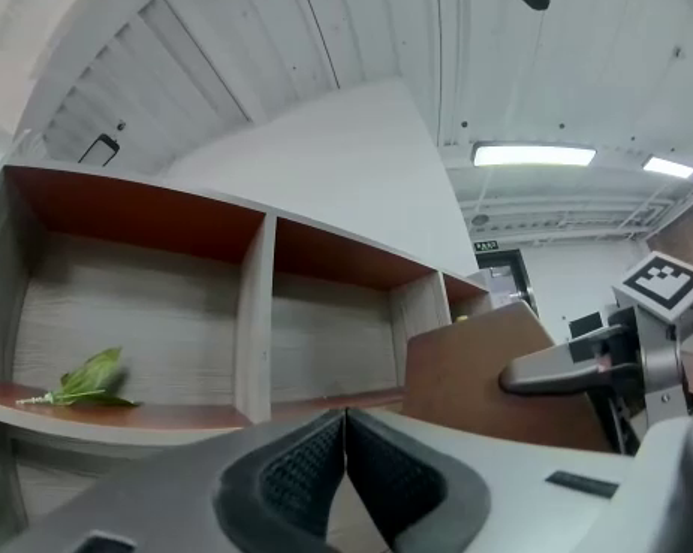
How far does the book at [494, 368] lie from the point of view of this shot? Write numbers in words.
seventeen centimetres
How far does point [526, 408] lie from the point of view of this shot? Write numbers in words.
twelve centimetres
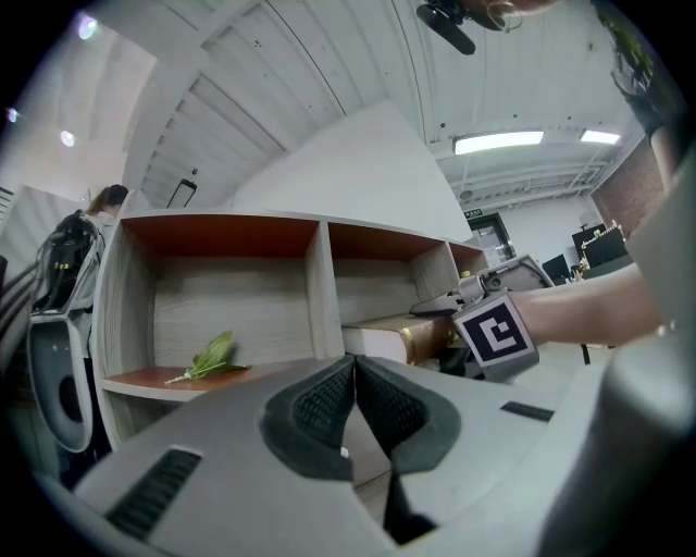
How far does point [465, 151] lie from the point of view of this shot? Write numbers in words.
one hundred sixteen centimetres
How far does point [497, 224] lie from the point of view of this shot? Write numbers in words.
two hundred fifty-four centimetres
